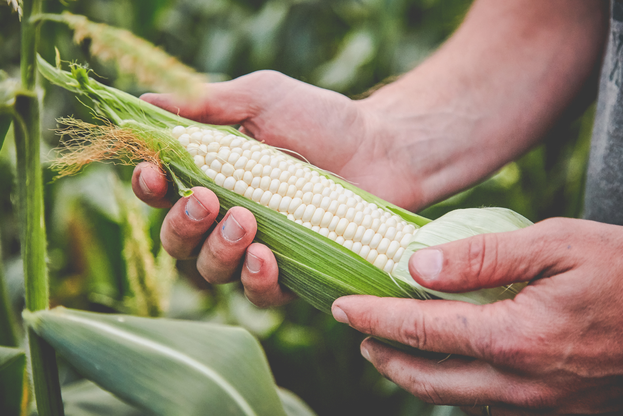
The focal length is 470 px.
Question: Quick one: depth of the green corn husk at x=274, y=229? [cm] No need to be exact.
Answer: 25 cm.

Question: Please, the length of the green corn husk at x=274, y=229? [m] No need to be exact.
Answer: 0.26 m.

